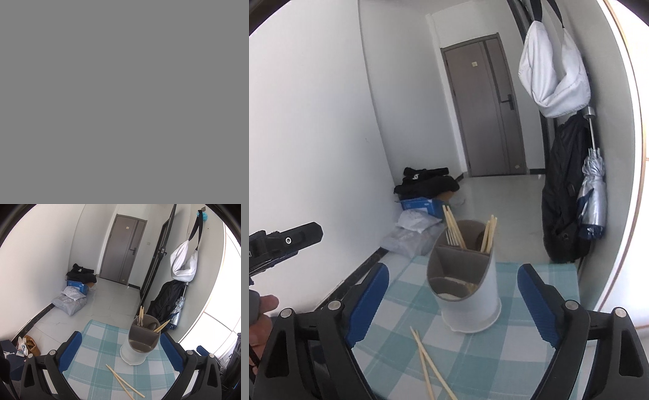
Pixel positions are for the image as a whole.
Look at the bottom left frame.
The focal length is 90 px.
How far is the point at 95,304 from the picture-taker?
134.9 centimetres

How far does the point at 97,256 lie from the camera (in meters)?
2.040

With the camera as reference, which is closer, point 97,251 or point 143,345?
point 143,345

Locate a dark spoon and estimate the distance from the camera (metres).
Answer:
[151,325], 0.323 metres

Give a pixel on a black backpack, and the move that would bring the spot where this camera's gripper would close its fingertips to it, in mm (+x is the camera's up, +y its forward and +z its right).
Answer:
[164,302], offset (65, 418, 282)

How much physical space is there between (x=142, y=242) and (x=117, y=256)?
780 mm

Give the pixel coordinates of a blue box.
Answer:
[77, 287]

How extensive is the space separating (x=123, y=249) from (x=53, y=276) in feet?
6.229

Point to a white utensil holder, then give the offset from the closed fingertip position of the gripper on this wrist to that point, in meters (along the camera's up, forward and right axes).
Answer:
(135,348), offset (-0.101, 0.151, 0.051)

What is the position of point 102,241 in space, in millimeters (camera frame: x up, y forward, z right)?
(1672, 1906, -440)

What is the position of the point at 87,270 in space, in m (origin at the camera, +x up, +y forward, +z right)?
(0.581, 1.328, -0.522)

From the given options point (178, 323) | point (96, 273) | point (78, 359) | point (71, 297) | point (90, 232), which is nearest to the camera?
point (78, 359)

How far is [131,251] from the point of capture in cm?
208.0

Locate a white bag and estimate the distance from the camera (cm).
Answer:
[184,265], 45.6 cm

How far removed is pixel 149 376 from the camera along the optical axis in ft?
0.915

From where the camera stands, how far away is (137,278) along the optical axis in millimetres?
2441

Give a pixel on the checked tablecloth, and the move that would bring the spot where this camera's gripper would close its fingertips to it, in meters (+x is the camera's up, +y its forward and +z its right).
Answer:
[96,356], offset (-0.152, 0.180, -0.090)

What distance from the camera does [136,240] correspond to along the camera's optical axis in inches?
75.25

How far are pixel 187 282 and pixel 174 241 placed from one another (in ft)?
2.277

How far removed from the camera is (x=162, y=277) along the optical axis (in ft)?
3.216

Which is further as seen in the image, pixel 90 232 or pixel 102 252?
pixel 102 252

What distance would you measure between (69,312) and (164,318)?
0.956 m

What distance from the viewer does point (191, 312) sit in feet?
1.392
